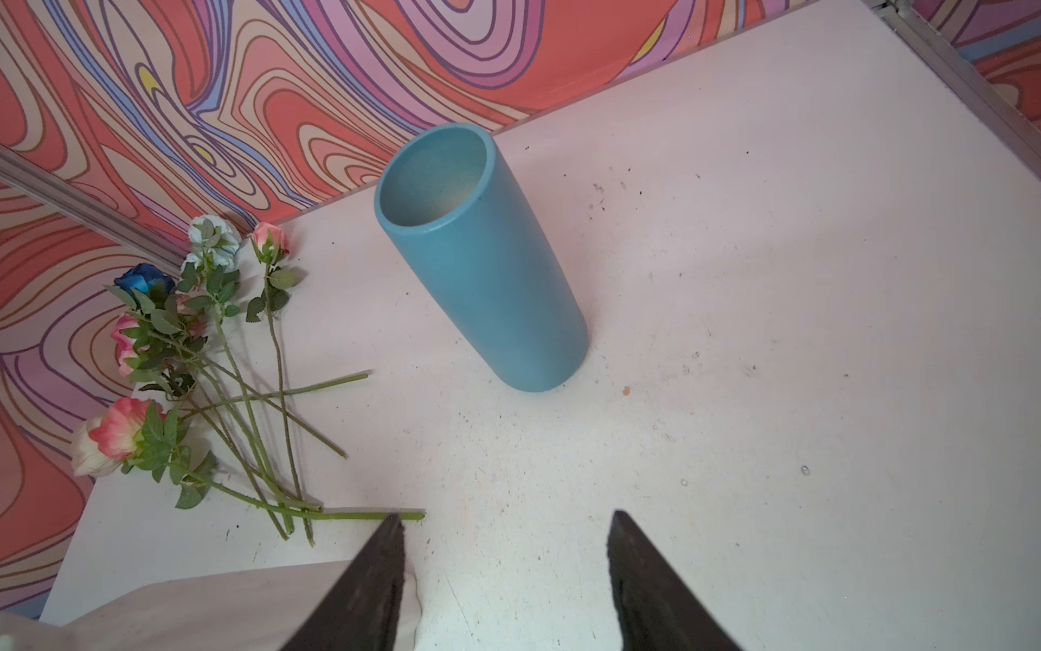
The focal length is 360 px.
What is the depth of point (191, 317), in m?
0.611
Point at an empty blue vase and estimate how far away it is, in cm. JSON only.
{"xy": [489, 271], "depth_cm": 20.2}
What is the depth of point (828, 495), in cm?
24.7
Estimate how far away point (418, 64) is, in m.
0.496
